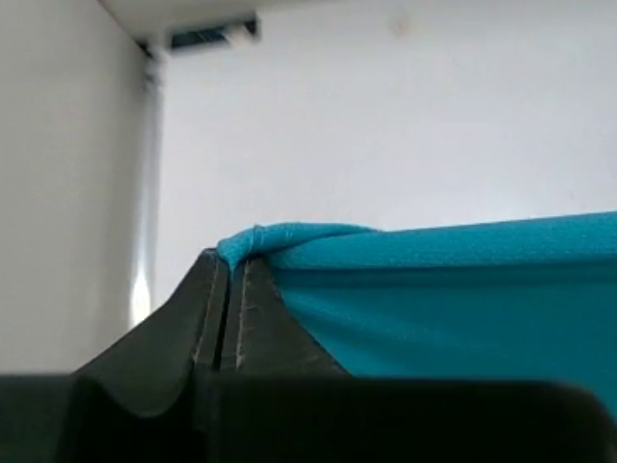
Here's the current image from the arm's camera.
Quick sanity check: the spot at pixel (x=19, y=321) more than 200 millimeters out from the camera? Reply YES or NO.
Answer: YES
Is the separation between the spot at pixel (x=611, y=321) and the camera under 80 millimeters? Reply YES or NO.
Answer: NO
What depth would a depth sensor at the camera report for the spot at pixel (x=443, y=311)?
Answer: approx. 171 millimeters
How far apart are the spot at pixel (x=19, y=321) and the spot at pixel (x=465, y=173) in real space, point to point?
Answer: approx. 414 millimeters
What depth would a depth sensor at the camera report for the spot at pixel (x=175, y=368)?
Answer: approx. 82 millimeters
Which one is deeper in the image, the spot at pixel (x=215, y=59) or the spot at pixel (x=465, y=173)?
Answer: the spot at pixel (x=215, y=59)
How far away does the spot at pixel (x=104, y=262) sit from the point where this was shot?
Answer: approx. 670 millimeters
